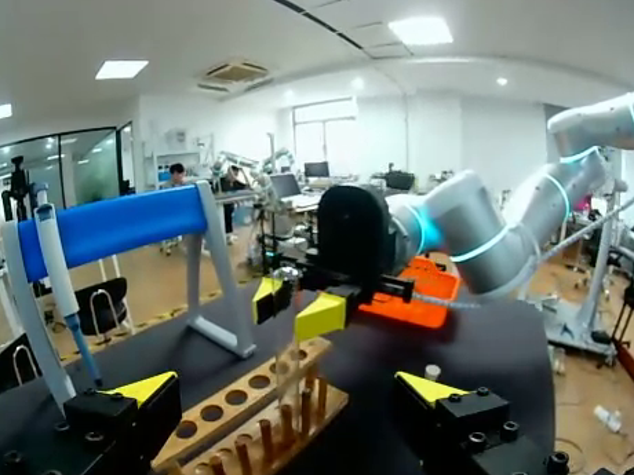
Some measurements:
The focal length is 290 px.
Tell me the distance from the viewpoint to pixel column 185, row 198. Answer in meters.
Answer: 0.38 meters
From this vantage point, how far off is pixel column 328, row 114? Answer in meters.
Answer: 5.90 meters
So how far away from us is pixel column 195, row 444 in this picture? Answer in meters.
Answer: 0.18 meters
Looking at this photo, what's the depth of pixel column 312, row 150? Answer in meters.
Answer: 6.31 meters
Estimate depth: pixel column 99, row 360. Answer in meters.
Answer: 0.37 meters
